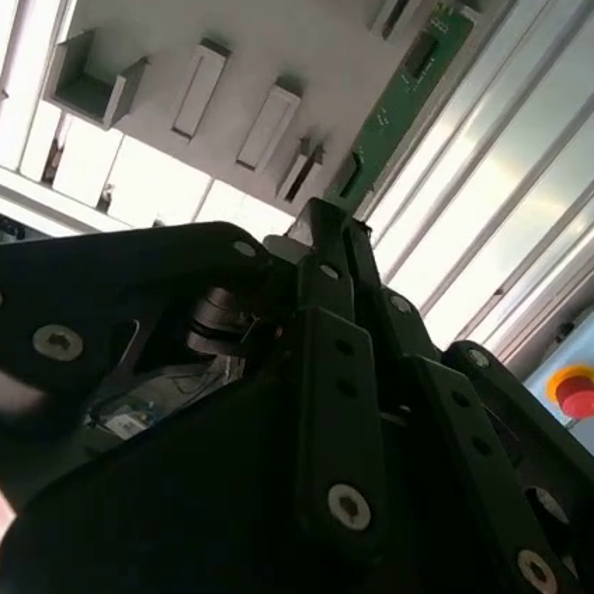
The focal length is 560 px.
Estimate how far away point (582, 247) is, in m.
0.38
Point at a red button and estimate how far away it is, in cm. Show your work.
Pixel: (582, 399)
Edges: (579, 377), (579, 419)
Span in the image = 419 - 377 = 42 px
Physical span ≈ 2.9 cm
Distance = focal length * physical span / span in the image = 560 * 2.9 / 42 = 38.7 cm
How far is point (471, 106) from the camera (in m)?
0.34
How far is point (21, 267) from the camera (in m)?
0.08
